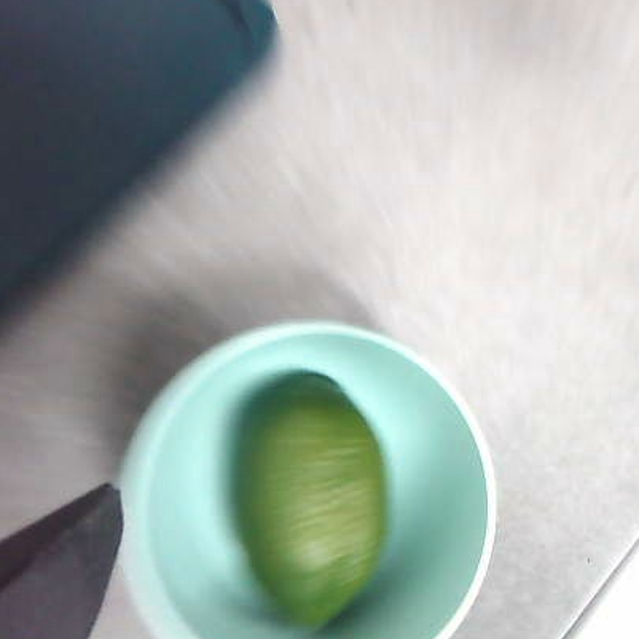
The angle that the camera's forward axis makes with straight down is 9°.
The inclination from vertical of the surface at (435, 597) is 22°.
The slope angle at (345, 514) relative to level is 10°.
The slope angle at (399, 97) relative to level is 0°.
